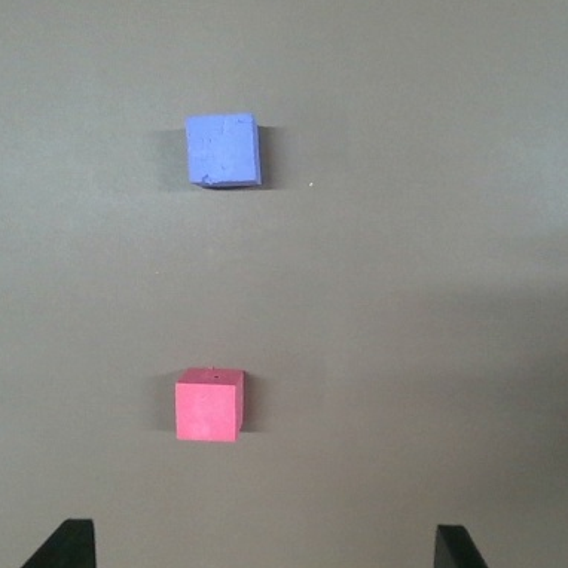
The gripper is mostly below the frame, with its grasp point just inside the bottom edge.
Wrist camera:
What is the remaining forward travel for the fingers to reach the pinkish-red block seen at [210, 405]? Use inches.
Approx. 15.7 inches
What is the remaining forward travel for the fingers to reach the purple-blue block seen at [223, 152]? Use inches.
Approx. 14.8 inches
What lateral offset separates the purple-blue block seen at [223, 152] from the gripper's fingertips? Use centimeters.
Left: 6.1 centimeters
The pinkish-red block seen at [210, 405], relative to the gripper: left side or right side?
Left
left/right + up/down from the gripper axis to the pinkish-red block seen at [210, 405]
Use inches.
Left: 3.2 inches, down: 1.5 inches
